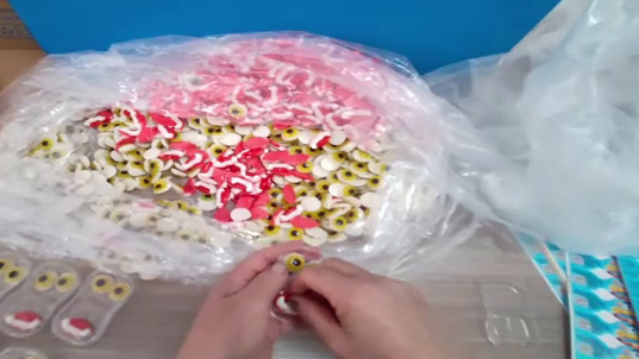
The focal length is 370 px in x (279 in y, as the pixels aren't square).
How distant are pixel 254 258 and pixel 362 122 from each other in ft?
0.723

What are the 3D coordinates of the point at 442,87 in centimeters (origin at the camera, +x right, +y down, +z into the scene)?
(14.8, -15.5, 48.3)

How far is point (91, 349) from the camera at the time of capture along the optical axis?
1.053 ft

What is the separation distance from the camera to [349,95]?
1.359ft

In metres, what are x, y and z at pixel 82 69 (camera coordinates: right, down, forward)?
(-0.260, -0.161, 0.356)

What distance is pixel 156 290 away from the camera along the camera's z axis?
347mm

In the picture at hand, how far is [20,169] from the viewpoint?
34.8cm

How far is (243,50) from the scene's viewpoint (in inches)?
15.94

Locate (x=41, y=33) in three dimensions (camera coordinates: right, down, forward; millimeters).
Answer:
(-316, -221, 354)

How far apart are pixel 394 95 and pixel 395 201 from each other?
156mm

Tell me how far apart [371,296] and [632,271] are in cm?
36.0

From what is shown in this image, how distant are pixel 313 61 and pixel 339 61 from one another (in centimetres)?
3.2

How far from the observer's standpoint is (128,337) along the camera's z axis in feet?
1.097

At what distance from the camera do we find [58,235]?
33.0cm

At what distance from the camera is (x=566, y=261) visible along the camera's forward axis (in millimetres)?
463

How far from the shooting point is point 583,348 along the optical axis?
41.4 centimetres
